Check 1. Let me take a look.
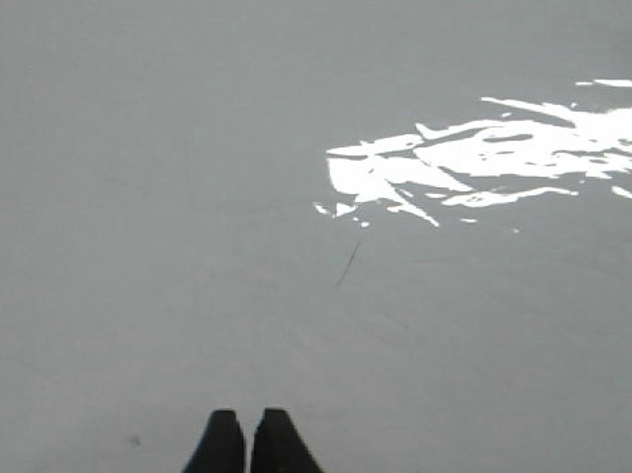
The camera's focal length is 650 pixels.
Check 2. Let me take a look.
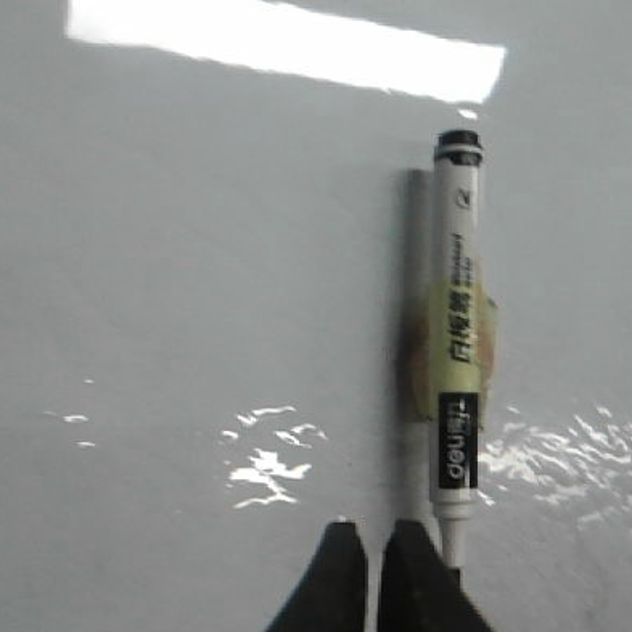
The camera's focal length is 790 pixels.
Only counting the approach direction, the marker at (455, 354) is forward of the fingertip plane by 11.7 centimetres.
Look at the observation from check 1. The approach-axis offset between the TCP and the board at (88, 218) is 12.3 centimetres.
